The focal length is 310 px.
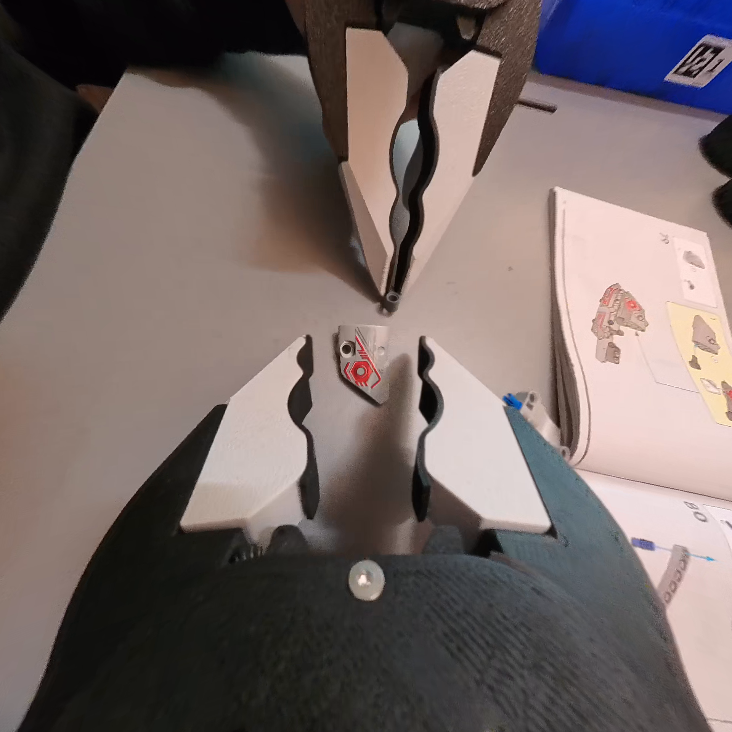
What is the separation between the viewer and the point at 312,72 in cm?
11.6

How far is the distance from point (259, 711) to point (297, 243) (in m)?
0.18

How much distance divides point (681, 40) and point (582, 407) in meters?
0.32

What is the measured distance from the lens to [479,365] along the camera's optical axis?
6.73 inches

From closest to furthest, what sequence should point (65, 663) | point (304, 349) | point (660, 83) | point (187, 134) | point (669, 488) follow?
point (65, 663) < point (304, 349) < point (669, 488) < point (187, 134) < point (660, 83)

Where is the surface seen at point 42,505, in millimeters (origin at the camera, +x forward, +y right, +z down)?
(121, -128, 55)

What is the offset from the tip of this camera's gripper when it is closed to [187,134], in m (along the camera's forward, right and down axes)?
(0.038, -0.111, -0.129)

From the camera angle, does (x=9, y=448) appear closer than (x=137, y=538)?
No

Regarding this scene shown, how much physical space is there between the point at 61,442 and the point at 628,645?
187 millimetres

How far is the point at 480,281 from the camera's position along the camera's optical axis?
190 mm

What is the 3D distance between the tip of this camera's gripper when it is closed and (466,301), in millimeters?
71

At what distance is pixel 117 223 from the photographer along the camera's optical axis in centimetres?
16.5

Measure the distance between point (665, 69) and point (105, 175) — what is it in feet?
1.43

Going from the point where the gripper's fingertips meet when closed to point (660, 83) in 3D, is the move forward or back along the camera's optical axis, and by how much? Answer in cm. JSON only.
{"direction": "forward", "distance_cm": 12.0}

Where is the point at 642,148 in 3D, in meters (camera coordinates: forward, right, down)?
(0.258, 0.233, -0.183)

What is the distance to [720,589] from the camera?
0.439ft

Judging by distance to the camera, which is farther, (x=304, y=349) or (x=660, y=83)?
(x=660, y=83)

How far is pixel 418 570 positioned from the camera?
0.167ft

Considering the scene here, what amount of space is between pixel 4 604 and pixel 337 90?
0.23 meters

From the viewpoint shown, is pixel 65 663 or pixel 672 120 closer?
pixel 65 663

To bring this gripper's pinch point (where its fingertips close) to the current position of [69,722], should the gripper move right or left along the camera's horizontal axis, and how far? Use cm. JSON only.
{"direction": "left", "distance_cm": 3.6}

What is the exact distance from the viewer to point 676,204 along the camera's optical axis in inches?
9.50

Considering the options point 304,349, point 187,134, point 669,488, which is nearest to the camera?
point 304,349

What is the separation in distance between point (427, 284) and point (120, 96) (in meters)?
0.23

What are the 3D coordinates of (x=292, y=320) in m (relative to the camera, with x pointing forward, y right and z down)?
(0.163, -0.039, -0.024)

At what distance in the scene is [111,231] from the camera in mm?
163

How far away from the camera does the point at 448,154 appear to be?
13.6 cm
